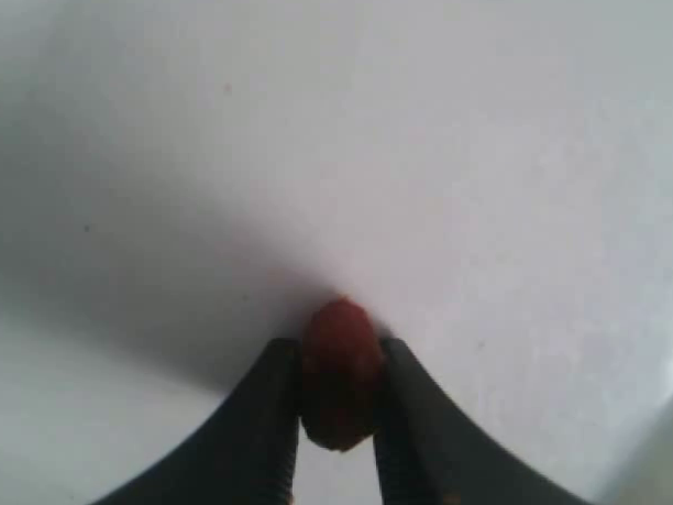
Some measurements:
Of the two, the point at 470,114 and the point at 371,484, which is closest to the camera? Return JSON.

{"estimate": "point at 470,114"}

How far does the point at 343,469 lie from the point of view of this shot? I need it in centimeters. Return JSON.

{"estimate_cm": 12.6}

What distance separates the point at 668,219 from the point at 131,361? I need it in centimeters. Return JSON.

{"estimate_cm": 11.4}

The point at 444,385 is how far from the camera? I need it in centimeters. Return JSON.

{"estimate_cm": 11.9}

